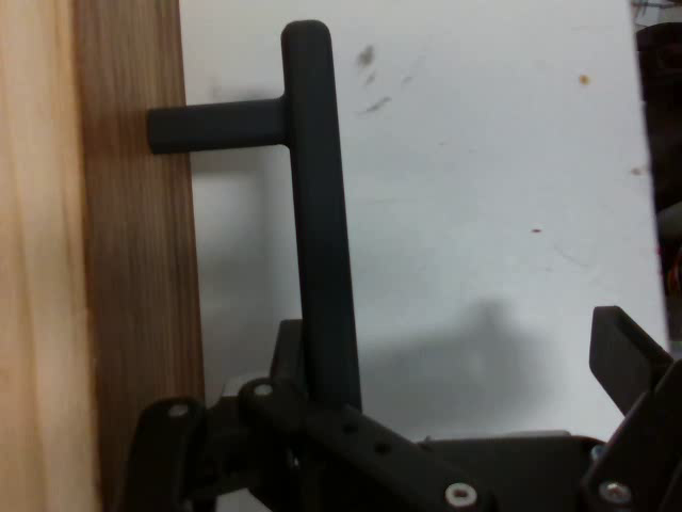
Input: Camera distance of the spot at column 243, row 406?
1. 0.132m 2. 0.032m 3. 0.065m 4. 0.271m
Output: 1.
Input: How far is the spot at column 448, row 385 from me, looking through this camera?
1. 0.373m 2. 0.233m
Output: 2.
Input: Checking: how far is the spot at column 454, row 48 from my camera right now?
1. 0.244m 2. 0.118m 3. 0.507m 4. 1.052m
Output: 1.
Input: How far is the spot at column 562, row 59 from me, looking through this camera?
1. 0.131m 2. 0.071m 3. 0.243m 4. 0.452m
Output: 3.
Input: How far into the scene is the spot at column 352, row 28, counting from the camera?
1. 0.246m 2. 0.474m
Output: 1.
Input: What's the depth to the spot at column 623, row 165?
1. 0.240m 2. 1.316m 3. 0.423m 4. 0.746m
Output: 1.
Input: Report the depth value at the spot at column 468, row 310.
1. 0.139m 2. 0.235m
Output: 2.
